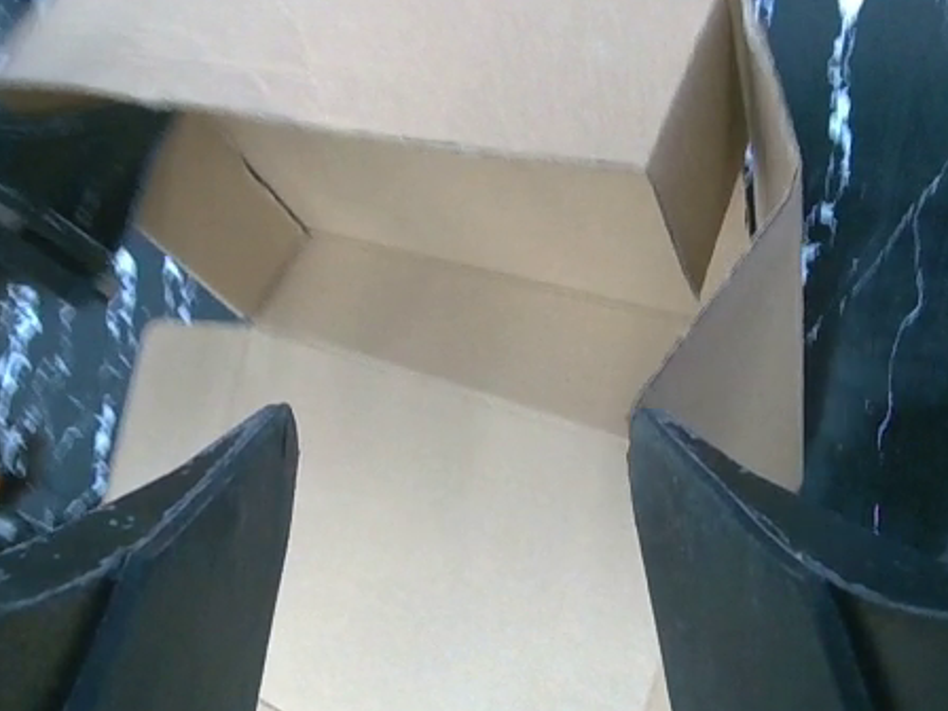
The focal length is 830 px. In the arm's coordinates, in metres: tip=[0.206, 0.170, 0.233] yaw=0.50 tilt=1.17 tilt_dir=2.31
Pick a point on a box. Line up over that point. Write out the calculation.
Box: at (458, 185)
Going straight down, the gripper lands at: (723, 472)
Error right in the picture ~ -0.077 m
Error up in the picture ~ 0.111 m
Picture right, in the arm's axes = (cos(yaw), sin(yaw)) = (cos(0.50), sin(0.50)) = (0.878, 0.479)
Picture up, in the arm's axes = (-sin(yaw), cos(yaw)) = (-0.479, 0.878)
Move = error right * picture right + error up * picture up = -0.077 * (0.878, 0.479) + 0.111 * (-0.479, 0.878) = (-0.121, 0.061) m
Target = tip + move = (0.206, 0.170) + (-0.121, 0.061) = (0.085, 0.231) m
Distance to move = sqrt((-0.121)**2 + 0.061**2) = 0.136 m
Lined up to begin with (within 0.02 m)? 0.136 >= 0.02, so no
